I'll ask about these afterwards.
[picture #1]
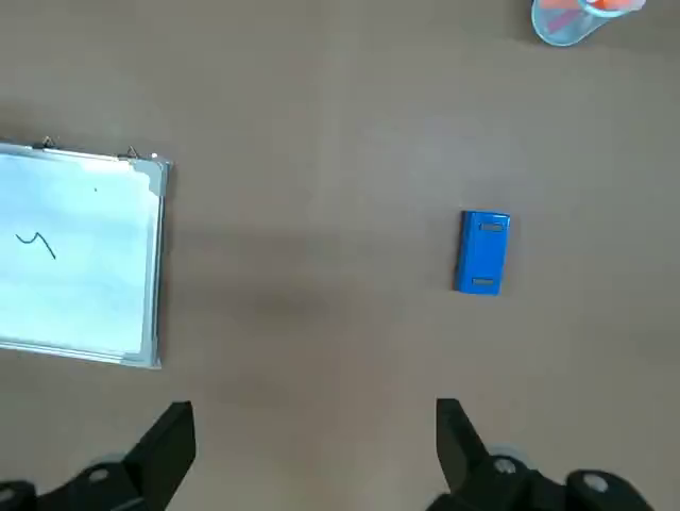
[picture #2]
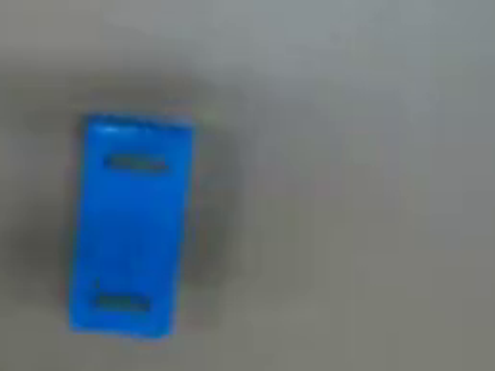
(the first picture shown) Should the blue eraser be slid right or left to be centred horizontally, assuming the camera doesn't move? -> left
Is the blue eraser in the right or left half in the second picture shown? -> left
